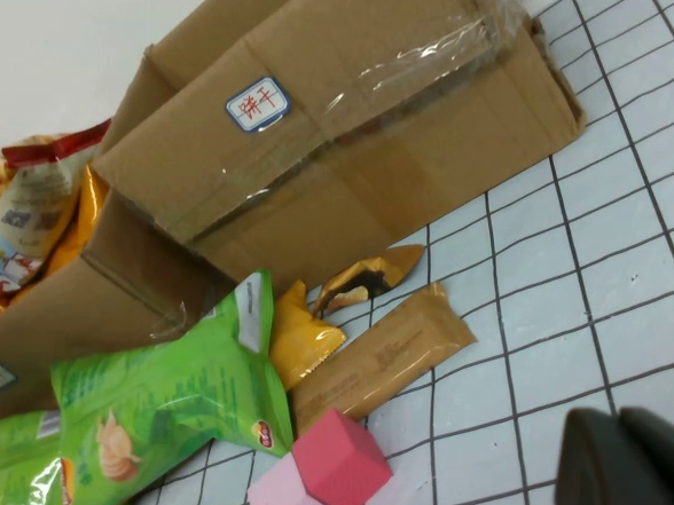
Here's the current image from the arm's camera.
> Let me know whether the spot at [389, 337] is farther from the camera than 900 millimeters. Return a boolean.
False
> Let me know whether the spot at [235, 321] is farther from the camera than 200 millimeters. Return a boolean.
True
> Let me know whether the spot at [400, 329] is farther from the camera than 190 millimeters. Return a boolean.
True
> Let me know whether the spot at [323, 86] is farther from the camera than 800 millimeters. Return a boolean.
False
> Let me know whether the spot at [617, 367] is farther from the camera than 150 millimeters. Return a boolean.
True
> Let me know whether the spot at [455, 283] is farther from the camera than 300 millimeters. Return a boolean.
True
